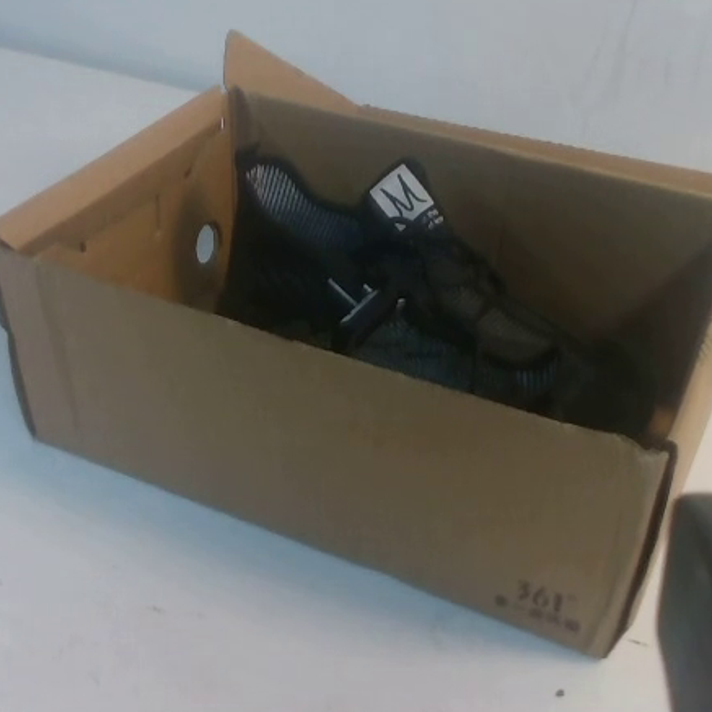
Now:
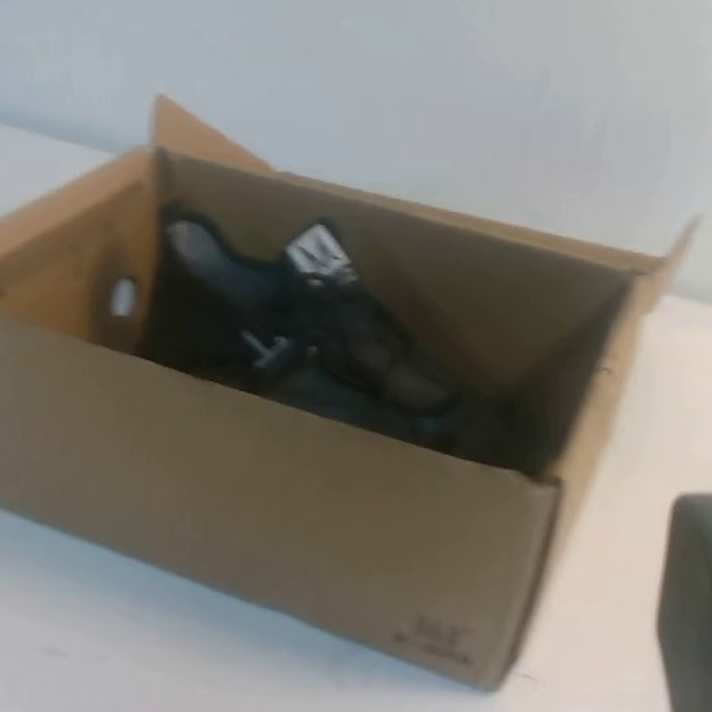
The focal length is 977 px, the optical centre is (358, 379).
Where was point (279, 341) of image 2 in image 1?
[365, 290]
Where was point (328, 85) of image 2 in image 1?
[407, 10]
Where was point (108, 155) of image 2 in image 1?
[182, 94]
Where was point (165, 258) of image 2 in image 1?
[244, 204]
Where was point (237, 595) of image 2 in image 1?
[329, 555]
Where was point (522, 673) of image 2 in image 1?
[634, 640]
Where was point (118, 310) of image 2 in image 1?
[199, 257]
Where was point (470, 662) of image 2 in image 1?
[577, 628]
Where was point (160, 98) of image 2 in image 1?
[233, 35]
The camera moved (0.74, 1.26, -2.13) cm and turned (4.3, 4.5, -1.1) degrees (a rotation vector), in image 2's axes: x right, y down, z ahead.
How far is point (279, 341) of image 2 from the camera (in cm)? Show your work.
Match in image 1: (365, 290)
Lens distortion: small
Corrected for the turn = (365, 290) rotated by (-4.3, -4.5, 1.1) degrees = (289, 363)
Disparity in y = 363 - 341 = 22 px
Pixels from centre = 363 - 379 = -16 px
Depth = (focal length * move down - pixels from centre * move ahead) / disparity = (977 * 1.26 - (-16) * (-2.13)) / 22 = (1231.02 - 34.08) / 22 = 1196.94 / 22 = 54.4 cm
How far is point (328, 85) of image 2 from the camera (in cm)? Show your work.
Match in image 1: (407, 10)
Lens distortion: small
Corrected for the turn = (407, 10) rotated by (-4.3, -4.5, 1.1) degrees = (336, 92)
Disparity in x = 336 - 328 = 8 px, too small to triangulate
Estimated depth ≈ 82.5 cm
